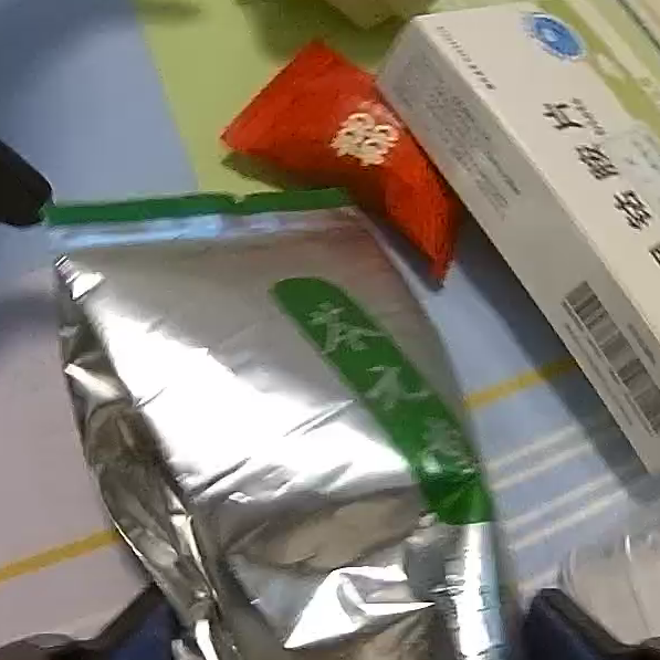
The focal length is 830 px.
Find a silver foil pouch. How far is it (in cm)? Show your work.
Location: (261, 393)
Opposite edges: (138, 557), (473, 455)
Apparent size = sqrt((473 - 138)^2 + (557 - 455)^2) = 350 px
Real size: about 5.7 cm
Depth = focal length * real size / apparent size = 830 * 5.7 / 350 = 13.5 cm
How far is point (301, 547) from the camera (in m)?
0.125
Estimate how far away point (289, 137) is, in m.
0.203
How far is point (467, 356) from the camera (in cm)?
19.8
